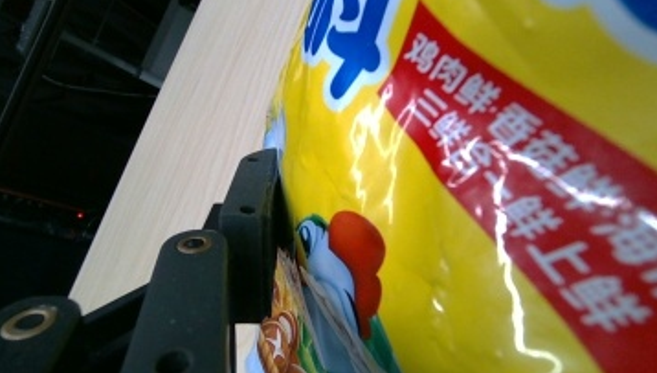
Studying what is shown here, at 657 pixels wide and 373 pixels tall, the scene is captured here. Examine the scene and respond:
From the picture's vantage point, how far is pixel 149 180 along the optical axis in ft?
1.370

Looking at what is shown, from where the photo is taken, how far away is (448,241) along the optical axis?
52 millimetres

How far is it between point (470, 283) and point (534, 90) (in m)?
0.024

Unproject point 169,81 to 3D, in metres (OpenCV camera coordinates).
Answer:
(-0.198, -0.131, 0.484)

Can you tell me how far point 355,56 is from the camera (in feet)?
0.215

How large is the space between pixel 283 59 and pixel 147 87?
158.5cm

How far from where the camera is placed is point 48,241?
4.318ft

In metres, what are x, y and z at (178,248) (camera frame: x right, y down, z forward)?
(-0.027, 0.011, 0.071)

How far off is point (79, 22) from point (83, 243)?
0.869 metres

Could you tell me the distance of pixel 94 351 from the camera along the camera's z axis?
6.2 centimetres

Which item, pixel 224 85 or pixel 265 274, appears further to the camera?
pixel 224 85

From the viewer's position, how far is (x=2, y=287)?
122.7 centimetres

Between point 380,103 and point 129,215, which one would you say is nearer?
point 380,103

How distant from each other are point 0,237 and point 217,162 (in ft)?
4.405

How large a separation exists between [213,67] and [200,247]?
0.360 meters

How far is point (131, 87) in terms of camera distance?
5.580ft

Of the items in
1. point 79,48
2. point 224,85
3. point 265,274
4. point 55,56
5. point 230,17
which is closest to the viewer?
point 265,274

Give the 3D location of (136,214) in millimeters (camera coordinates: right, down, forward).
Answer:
(-203, 29, 411)

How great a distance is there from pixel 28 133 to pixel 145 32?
0.624 metres

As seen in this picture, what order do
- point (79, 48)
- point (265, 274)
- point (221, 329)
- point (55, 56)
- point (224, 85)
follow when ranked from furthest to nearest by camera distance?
point (55, 56), point (79, 48), point (224, 85), point (265, 274), point (221, 329)

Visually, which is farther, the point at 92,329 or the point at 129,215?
the point at 129,215

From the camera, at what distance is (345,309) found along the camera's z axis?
2.67 inches

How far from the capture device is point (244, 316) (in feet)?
0.282
